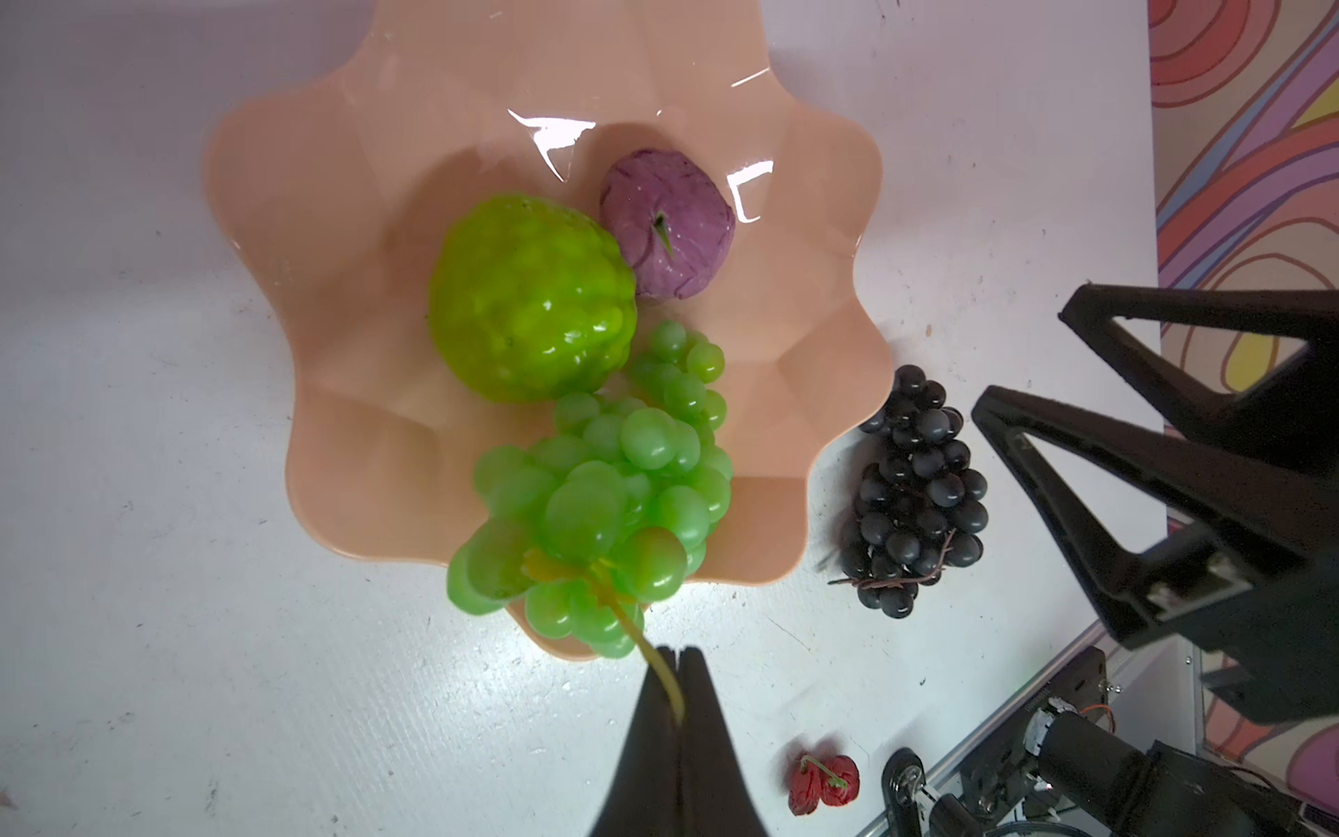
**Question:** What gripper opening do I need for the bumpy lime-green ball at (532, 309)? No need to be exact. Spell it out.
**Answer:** Seventy-one millimetres

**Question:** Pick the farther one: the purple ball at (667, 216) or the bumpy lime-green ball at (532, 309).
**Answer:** The purple ball

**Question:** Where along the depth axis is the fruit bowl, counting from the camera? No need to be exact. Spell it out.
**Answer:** One hundred seventy-eight millimetres

